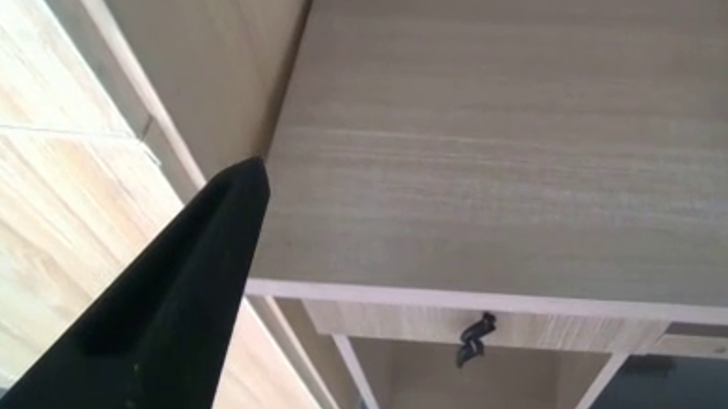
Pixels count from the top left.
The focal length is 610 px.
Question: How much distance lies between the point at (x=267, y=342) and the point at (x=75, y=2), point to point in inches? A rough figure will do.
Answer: 16 inches

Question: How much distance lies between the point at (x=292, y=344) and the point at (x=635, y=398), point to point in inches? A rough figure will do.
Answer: 28 inches

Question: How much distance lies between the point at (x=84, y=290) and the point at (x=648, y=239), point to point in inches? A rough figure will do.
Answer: 19 inches

